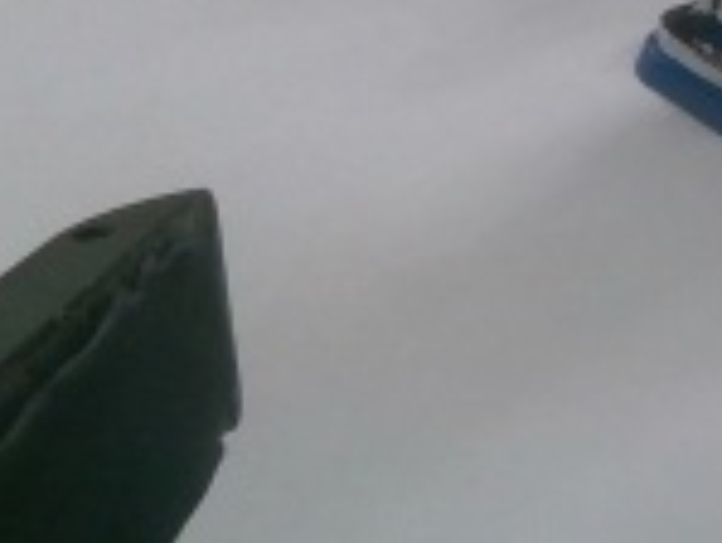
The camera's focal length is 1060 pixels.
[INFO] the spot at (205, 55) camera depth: 32.0 cm
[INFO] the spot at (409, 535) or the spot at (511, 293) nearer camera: the spot at (409, 535)
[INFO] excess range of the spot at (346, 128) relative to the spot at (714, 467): 9.4 cm
